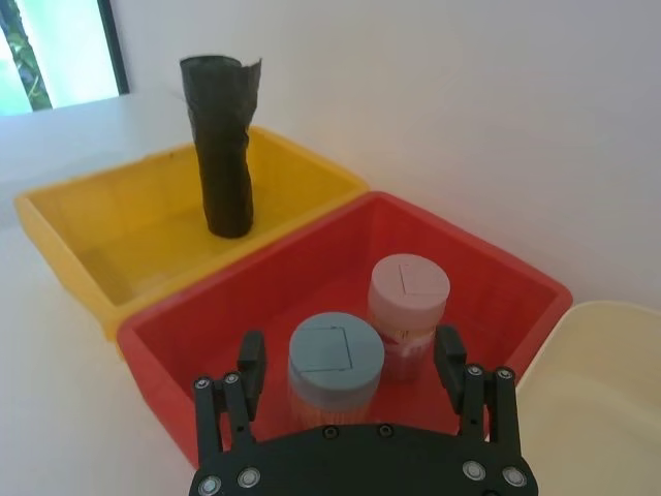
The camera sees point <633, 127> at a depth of 0.264 metres.
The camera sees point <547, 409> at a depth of 0.281 metres.
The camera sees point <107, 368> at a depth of 0.282 metres.
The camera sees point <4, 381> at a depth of 0.274 metres.
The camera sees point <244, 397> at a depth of 0.142 metres.
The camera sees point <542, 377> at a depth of 0.290 metres.
